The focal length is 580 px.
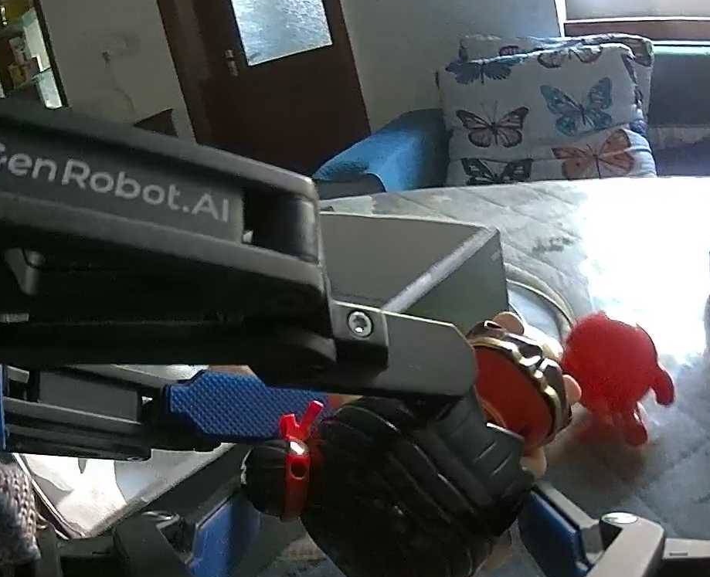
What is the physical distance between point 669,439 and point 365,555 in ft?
0.61

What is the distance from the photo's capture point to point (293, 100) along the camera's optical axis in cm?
241.9

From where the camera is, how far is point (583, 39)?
158.2 centimetres

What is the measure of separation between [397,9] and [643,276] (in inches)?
72.29

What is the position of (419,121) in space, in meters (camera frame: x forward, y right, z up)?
(1.730, 0.192, 0.519)

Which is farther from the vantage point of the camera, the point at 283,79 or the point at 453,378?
the point at 283,79

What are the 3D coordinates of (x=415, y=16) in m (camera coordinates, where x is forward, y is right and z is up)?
(1.897, 0.201, 0.977)

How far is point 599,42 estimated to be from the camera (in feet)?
4.91

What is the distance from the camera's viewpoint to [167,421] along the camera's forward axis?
13.9cm

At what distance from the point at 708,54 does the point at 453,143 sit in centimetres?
87.6

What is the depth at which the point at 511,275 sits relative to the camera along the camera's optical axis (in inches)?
16.36

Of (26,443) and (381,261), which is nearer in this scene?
(26,443)

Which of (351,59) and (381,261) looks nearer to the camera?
(381,261)

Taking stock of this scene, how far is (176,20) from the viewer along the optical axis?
90.73 inches

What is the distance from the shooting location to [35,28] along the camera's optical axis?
273.5 cm

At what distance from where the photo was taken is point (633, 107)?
4.713 ft

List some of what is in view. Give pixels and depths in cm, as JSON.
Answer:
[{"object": "doll", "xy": [412, 472], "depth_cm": 11.3}]

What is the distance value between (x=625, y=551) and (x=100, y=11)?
3.01m
